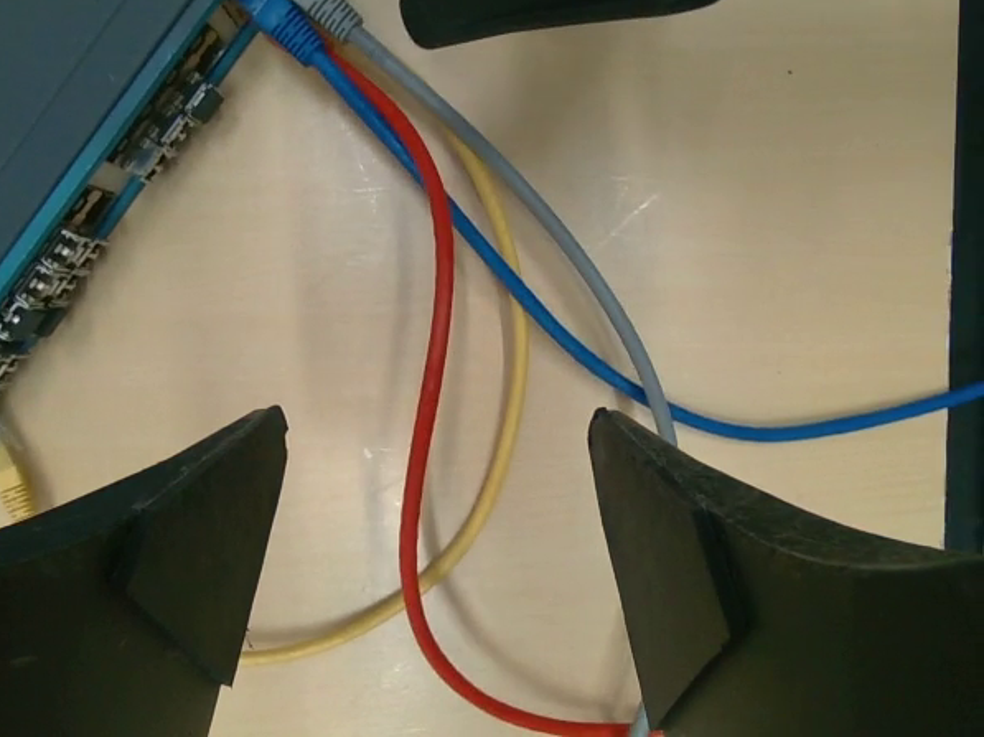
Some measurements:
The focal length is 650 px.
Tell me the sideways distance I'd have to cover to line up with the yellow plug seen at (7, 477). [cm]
16.5 centimeters to the left
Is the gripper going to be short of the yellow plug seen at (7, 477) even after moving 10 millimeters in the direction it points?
yep
